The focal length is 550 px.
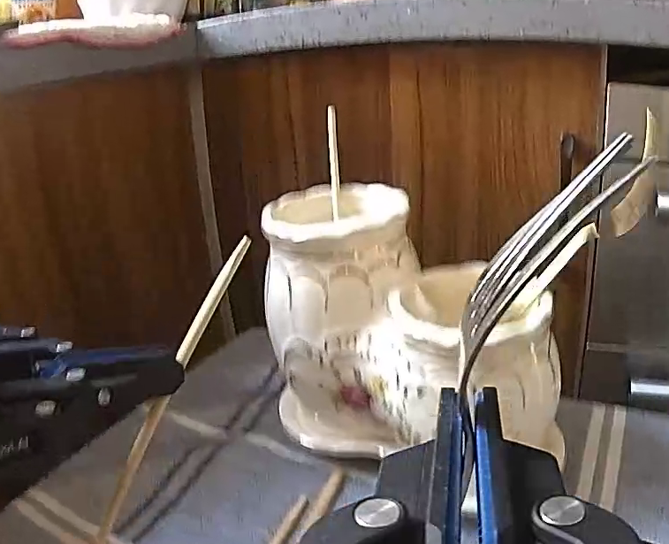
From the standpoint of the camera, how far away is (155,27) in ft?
1.70

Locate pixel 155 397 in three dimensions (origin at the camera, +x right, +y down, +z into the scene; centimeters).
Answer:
(-7.9, 5.2, 22.2)

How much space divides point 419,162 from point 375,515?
0.51 metres

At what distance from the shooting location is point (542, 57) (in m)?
0.47

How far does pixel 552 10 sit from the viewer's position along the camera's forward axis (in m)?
0.42

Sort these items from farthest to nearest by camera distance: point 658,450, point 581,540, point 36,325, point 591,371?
point 591,371 > point 36,325 > point 658,450 > point 581,540

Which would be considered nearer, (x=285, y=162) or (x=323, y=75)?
(x=323, y=75)

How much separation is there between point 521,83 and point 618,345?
306 millimetres

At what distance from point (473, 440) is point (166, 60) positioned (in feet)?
1.86

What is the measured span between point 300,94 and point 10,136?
319 millimetres

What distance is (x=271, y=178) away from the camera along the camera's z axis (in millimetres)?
650

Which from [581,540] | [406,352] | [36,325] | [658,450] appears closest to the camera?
[581,540]

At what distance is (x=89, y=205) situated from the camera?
0.52m

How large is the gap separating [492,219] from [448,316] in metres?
0.30

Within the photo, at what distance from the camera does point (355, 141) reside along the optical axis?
0.58 meters

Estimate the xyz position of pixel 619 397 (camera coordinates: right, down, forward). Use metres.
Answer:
(0.329, 0.150, 0.562)

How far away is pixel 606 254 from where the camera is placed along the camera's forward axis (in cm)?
51.0

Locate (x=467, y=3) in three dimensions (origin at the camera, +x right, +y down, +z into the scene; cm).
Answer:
(11.2, -25.2, 45.3)

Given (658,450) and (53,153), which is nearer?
(658,450)

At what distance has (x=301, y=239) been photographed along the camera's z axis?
0.27m

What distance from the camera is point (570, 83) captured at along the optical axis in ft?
1.52

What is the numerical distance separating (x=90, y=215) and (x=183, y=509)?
0.34 meters

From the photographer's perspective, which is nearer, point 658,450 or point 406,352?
point 406,352
